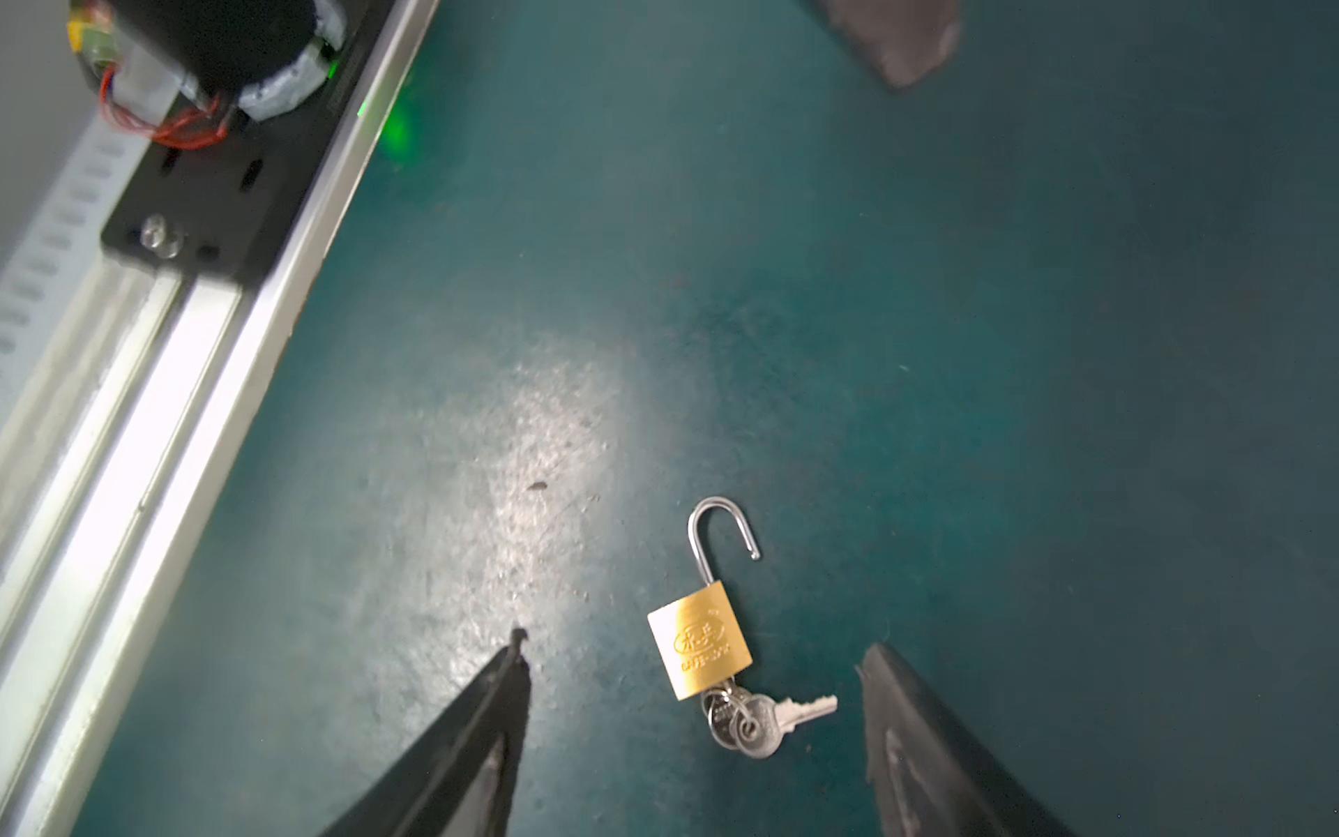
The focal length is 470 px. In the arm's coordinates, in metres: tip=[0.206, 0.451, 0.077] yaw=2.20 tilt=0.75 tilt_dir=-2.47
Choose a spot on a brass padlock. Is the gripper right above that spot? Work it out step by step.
Brass padlock: pixel (694, 626)
Going straight down, the gripper lands at: (695, 631)
Gap right in the image ≈ 0.000 m
Gap up in the image ≈ 0.001 m
Image right, in the arm's axes = (cos(yaw), sin(yaw)) = (cos(2.20), sin(2.20)) = (-0.589, 0.808)
Image up, in the arm's axes = (-sin(yaw), cos(yaw)) = (-0.808, -0.589)
Move = gap right · image right + gap up · image up = 0.000 · (-0.589, 0.808) + 0.001 · (-0.808, -0.589) = (-0.001, -0.001) m
Target = tip + move = (0.206, 0.451) + (-0.001, -0.001) = (0.205, 0.450) m
Length of the move = √((-0.001)² + (-0.001)²) = 0.001 m
Lined up (within 0.02 m)? 0.001 < 0.02, so yes
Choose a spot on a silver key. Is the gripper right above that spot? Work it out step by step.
Silver key: pixel (760, 734)
Going straight down, the gripper lands at: (695, 631)
Gap right in the image ≈ 0.019 m
Gap up in the image ≈ -0.027 m
Image right, in the arm's axes = (cos(yaw), sin(yaw)) = (cos(2.20), sin(2.20)) = (-0.589, 0.808)
Image up, in the arm's axes = (-sin(yaw), cos(yaw)) = (-0.808, -0.589)
Move = gap right · image right + gap up · image up = 0.019 · (-0.589, 0.808) + (-0.027) · (-0.808, -0.589) = (0.011, 0.031) m
Target = tip + move = (0.206, 0.451) + (0.011, 0.031) = (0.217, 0.482) m
Length of the move = √(0.011² + 0.031²) = 0.033 m
Lined up (within 0.02 m)? 0.033 ≥ 0.02, so no
